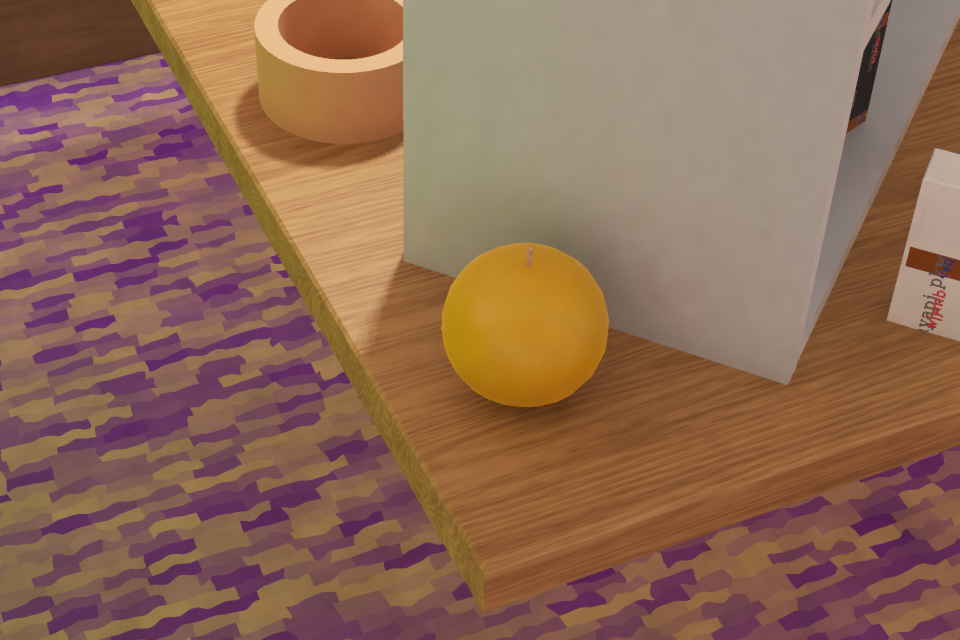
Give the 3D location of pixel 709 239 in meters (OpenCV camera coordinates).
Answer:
(0.107, -0.038, 0.778)

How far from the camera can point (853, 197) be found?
903 millimetres

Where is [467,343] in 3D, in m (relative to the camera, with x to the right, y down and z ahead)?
(-0.006, 0.011, 0.758)

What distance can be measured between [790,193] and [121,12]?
65.38 inches

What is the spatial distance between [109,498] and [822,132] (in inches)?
45.03

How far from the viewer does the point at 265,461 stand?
1742 mm

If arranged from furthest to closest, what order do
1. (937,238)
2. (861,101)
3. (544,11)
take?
(861,101) → (937,238) → (544,11)

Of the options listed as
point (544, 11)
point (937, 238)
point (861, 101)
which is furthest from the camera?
point (861, 101)

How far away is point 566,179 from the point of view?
79.3cm

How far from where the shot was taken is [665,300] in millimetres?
813

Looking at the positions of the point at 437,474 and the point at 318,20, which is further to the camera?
the point at 318,20

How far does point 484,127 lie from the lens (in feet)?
2.609

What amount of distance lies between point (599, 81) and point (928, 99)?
331mm

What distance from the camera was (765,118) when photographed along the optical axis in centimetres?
72.4

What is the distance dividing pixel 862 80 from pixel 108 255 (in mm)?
1244

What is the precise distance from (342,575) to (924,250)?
0.935 m

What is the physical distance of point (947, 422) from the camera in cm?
80.7

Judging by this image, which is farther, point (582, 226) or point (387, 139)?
point (387, 139)

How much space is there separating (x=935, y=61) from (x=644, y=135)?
0.330 meters

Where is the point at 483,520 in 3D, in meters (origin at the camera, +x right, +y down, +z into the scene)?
(0.002, 0.089, 0.742)

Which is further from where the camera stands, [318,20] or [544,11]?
[318,20]

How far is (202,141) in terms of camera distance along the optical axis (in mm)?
2158

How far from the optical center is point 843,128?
0.715 meters
